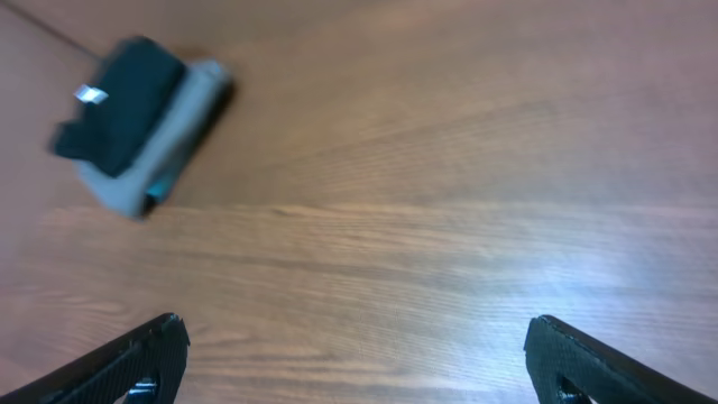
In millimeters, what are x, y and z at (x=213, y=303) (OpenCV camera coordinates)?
(-179, 130, 458)

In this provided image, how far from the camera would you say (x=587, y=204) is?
311 millimetres

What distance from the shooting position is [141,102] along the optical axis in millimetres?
589

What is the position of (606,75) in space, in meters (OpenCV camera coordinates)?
(0.247, -0.123, 0.354)

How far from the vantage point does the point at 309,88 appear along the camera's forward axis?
563mm

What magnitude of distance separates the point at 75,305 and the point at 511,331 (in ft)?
2.180

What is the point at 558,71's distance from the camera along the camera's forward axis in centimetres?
38.1

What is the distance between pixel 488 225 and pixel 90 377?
1.081 ft

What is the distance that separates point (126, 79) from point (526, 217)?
25.88 inches

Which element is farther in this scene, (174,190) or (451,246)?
(174,190)

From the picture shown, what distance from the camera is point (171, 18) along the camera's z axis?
71.9 centimetres

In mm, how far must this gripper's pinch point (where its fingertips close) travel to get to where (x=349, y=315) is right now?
284

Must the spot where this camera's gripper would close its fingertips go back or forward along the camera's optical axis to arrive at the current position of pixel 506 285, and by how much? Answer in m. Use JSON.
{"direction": "forward", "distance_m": 0.218}

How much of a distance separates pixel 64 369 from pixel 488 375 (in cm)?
29.7

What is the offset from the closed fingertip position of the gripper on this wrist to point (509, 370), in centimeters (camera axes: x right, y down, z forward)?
(12.1, 9.9, 18.9)

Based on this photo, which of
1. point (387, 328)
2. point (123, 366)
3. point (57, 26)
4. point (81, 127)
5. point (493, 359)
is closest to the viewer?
point (123, 366)

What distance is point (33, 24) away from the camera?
80.8 centimetres

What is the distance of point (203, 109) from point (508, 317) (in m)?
0.544

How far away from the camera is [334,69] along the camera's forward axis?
557 millimetres

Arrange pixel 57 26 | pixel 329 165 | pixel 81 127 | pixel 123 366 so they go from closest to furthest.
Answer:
pixel 123 366 → pixel 329 165 → pixel 81 127 → pixel 57 26

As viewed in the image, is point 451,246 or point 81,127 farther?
point 81,127

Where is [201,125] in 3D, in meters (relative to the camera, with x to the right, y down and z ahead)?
(-0.271, -0.132, 0.637)

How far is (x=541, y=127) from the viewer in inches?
14.25

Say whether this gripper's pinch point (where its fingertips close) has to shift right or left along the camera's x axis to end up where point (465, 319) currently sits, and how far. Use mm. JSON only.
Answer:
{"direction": "right", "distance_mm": 95}

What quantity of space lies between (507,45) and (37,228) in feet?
3.215

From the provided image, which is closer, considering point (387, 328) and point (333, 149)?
point (387, 328)

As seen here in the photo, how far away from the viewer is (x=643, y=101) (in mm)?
328
